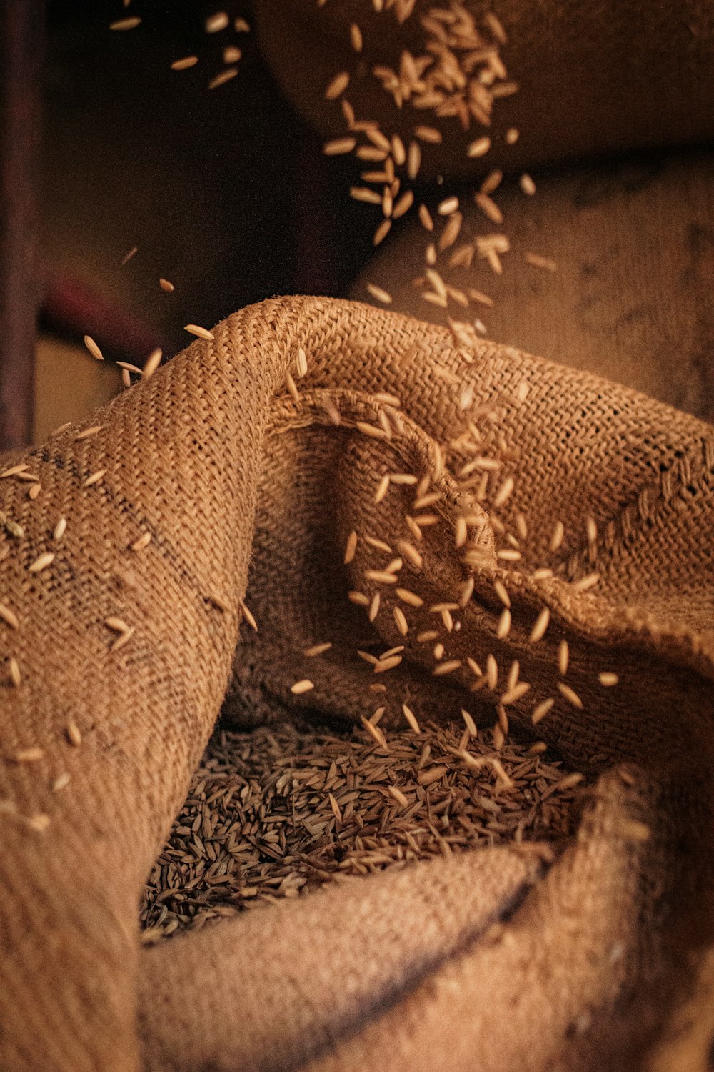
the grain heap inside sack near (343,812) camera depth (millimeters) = 485
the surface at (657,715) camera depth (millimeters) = 454
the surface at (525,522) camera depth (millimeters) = 521
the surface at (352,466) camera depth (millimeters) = 505
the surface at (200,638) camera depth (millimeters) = 445
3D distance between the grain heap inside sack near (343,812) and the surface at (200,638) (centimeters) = 9.4
